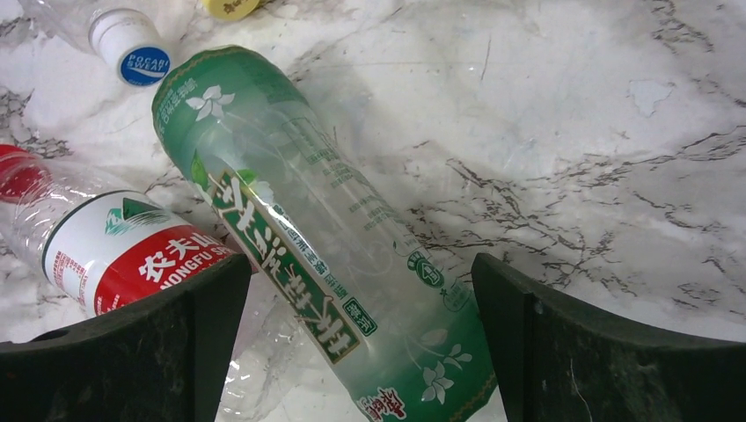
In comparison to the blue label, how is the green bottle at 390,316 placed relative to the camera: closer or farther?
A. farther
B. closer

B

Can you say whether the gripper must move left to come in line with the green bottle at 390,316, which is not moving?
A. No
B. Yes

A

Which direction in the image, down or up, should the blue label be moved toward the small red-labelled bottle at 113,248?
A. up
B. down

B

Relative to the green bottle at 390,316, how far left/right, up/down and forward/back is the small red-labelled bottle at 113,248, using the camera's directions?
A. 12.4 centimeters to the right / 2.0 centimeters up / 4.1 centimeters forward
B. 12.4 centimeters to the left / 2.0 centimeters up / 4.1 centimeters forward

B

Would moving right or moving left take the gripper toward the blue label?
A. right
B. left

B

